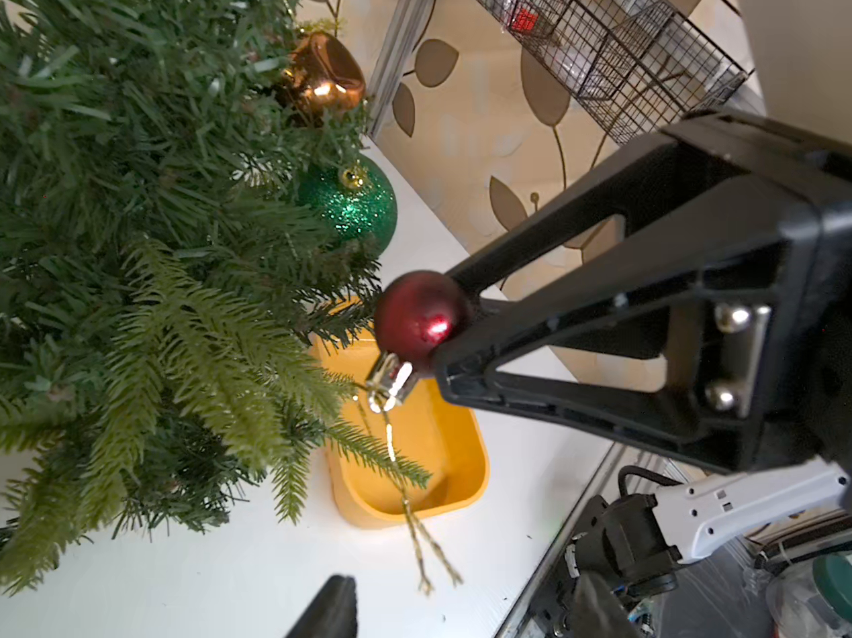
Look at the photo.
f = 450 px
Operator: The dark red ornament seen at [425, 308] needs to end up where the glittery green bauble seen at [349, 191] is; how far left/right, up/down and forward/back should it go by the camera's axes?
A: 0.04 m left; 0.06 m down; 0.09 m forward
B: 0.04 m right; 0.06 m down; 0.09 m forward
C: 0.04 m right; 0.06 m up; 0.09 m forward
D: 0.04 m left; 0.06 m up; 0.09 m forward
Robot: D
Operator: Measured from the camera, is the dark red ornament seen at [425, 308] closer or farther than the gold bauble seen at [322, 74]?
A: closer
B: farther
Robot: A
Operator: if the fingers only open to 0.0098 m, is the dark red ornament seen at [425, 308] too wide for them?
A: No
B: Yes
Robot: B
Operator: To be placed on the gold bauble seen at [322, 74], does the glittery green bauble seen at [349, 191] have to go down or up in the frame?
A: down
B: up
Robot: B
